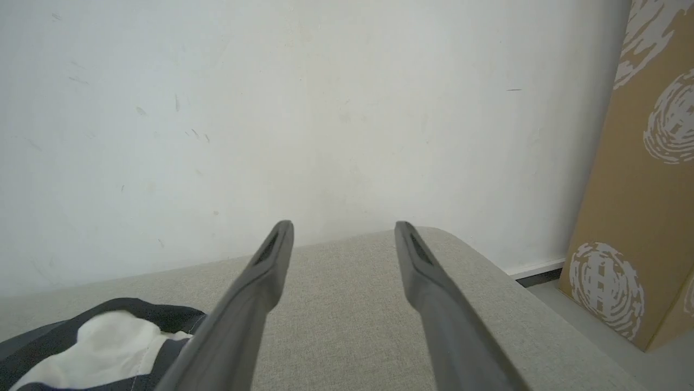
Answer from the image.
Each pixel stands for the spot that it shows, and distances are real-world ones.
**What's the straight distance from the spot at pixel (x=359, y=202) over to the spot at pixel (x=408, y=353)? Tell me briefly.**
14.7 inches or so.

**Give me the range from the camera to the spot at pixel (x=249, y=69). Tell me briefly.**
Roughly 18.4 inches from the viewpoint.

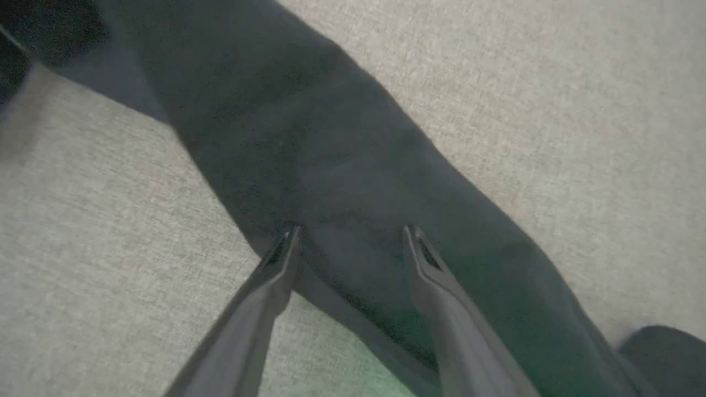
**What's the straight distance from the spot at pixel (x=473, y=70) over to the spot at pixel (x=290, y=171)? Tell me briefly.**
3.8 inches or so.

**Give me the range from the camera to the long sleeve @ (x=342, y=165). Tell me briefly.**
Roughly 4.1 inches from the viewpoint.

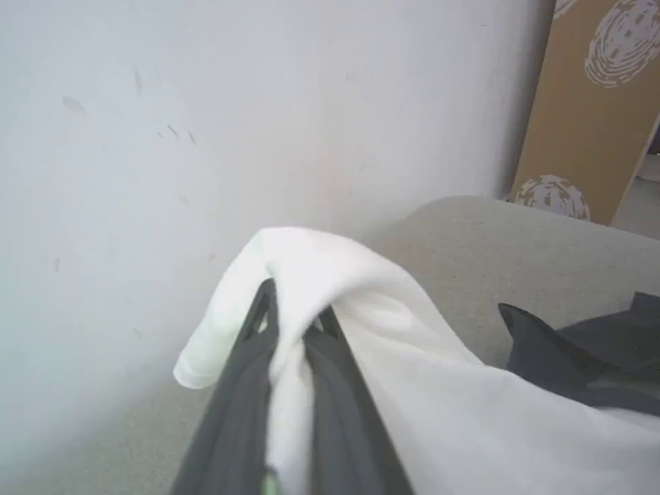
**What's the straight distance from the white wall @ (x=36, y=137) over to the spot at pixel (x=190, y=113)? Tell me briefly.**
5.4 inches or so.

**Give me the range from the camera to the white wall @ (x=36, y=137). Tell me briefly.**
Roughly 10.3 inches from the viewpoint.

